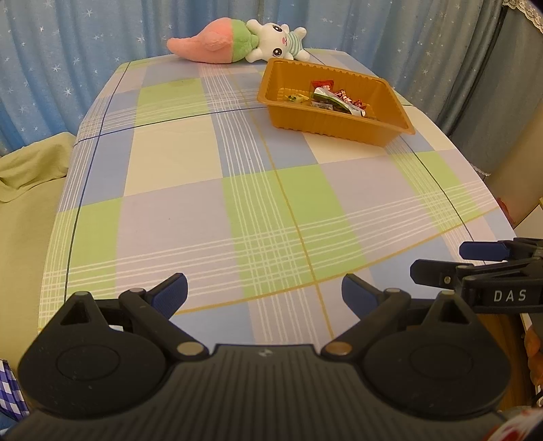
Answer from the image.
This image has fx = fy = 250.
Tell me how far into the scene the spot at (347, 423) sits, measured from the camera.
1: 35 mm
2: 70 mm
1: 35 mm
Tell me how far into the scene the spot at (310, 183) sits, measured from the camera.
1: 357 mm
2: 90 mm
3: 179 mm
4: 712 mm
1: 357 mm
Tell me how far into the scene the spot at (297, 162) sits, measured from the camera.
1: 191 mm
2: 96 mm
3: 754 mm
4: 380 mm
4: 380 mm
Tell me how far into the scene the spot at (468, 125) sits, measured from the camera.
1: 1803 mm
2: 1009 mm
2: 1009 mm
